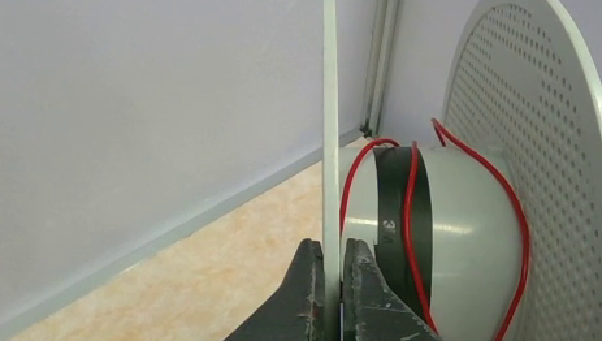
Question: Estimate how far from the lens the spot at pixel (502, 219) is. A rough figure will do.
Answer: 17 centimeters

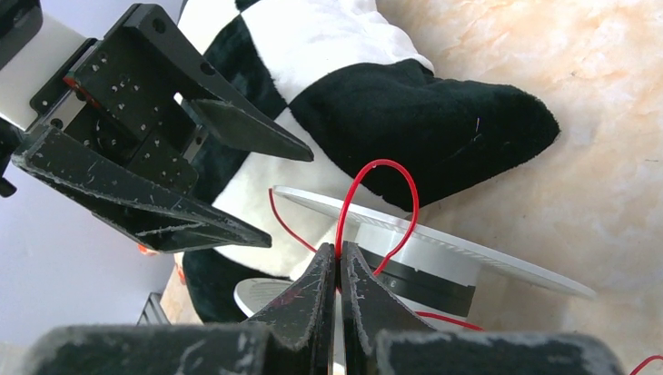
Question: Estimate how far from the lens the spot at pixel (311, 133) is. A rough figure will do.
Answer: 30 centimeters

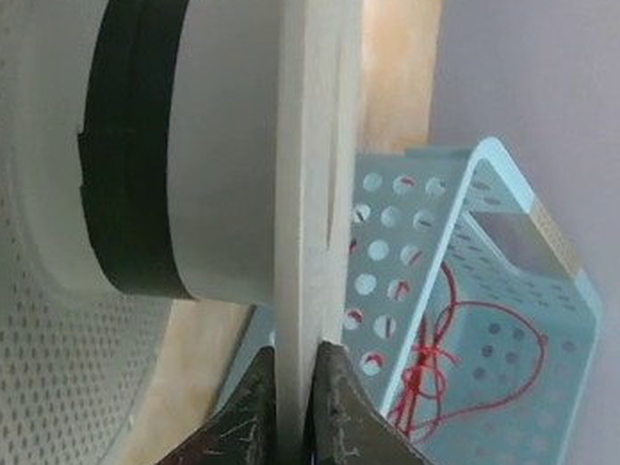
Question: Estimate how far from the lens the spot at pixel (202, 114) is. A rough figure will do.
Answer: 15 centimeters

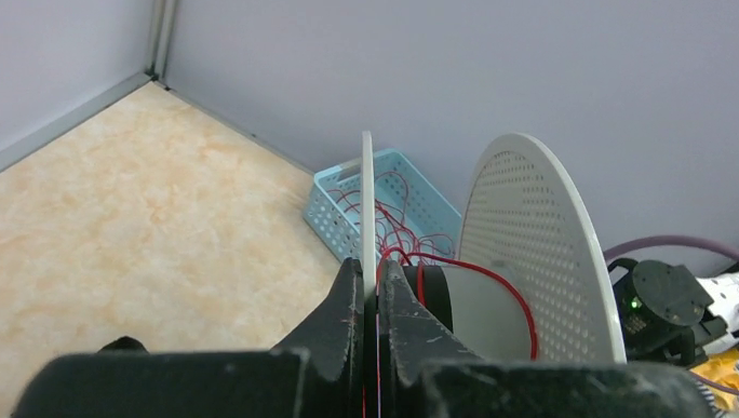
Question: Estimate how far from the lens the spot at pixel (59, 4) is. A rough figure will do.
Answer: 57 centimeters

